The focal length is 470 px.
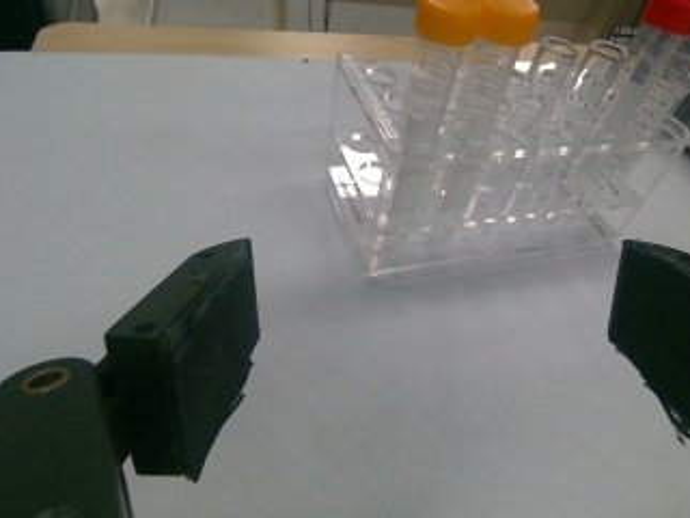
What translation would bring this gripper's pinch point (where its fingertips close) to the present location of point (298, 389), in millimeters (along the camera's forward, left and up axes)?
(71, 37, -48)

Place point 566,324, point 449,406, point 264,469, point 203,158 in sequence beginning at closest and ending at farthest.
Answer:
point 264,469 < point 449,406 < point 566,324 < point 203,158

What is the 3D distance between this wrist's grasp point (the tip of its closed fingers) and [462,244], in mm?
131

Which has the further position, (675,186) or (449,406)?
(675,186)

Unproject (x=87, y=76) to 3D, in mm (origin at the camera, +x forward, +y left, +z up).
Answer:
(317, 166, 118)

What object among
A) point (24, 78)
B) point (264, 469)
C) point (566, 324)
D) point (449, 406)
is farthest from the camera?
point (24, 78)

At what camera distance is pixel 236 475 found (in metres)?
0.158

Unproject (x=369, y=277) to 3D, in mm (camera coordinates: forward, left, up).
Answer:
(222, -12, -9)

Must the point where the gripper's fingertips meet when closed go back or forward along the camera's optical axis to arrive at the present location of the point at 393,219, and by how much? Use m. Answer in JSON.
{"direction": "forward", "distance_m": 0.091}

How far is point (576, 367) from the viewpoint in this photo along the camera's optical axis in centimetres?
19.9

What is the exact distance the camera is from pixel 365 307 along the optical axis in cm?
21.1

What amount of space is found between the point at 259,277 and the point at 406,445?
0.321 ft

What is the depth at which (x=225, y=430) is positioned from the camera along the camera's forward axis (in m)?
0.168

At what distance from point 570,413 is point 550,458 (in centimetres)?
2.3

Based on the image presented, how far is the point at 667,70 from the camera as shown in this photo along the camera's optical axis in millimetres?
190

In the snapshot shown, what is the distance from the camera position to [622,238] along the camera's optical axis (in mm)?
264

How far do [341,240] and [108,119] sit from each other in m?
0.162

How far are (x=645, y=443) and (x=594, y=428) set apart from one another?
0.070ft

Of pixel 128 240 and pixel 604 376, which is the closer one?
pixel 604 376

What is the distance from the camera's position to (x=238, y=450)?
163 mm

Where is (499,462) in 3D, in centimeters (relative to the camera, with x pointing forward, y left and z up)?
(16.8, -5.7, -7.5)

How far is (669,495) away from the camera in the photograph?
0.538 feet

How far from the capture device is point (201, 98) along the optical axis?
31.5 centimetres

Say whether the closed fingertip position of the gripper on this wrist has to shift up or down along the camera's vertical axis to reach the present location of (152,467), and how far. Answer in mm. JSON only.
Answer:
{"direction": "down", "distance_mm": 28}

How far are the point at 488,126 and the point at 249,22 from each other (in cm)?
220.7

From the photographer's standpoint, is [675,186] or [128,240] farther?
[675,186]
